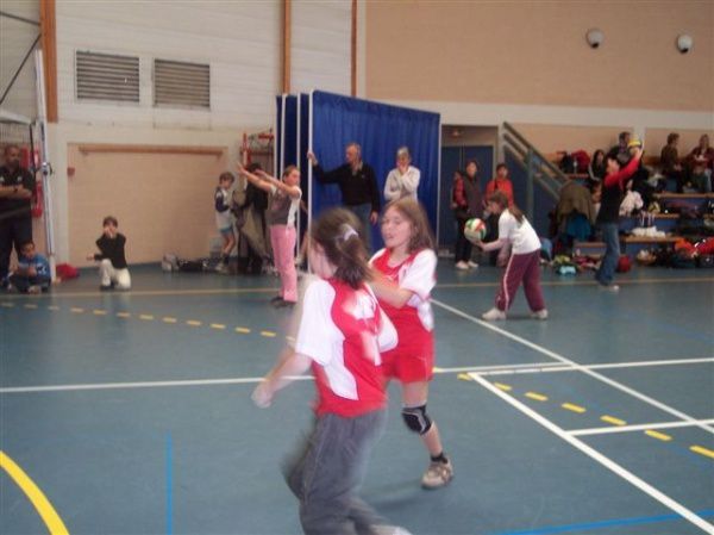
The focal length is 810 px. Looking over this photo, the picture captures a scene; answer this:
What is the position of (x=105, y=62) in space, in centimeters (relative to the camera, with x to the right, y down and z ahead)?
(-405, -329, 1302)

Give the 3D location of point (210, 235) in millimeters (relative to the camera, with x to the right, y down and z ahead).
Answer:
(-2600, -568, 14320)

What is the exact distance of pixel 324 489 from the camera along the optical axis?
9.29 ft

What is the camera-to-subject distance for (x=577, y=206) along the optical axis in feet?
46.4

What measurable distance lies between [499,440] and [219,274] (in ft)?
27.7

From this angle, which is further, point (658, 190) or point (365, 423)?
point (658, 190)

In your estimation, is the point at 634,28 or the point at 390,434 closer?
the point at 390,434

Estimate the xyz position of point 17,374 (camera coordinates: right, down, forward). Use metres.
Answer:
(-2.70, 0.85, 6.43)

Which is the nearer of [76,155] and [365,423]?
[365,423]

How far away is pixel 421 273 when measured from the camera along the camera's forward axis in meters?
3.80

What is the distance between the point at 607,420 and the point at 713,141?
14.5 metres

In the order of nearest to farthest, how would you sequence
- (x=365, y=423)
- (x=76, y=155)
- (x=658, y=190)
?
1. (x=365, y=423)
2. (x=76, y=155)
3. (x=658, y=190)

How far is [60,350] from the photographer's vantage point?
7.25m

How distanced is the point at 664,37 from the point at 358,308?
16552 millimetres

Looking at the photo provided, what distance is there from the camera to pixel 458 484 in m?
4.32

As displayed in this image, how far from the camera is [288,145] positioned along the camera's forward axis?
12672 millimetres

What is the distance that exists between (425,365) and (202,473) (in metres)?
1.39

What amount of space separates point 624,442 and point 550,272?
8.44m

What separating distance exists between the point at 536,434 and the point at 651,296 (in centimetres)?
642

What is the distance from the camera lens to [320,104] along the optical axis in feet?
40.0

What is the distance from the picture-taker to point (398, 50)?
15383mm

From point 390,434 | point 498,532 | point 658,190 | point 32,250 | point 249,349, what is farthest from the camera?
point 658,190

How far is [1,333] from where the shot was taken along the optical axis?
7.96m
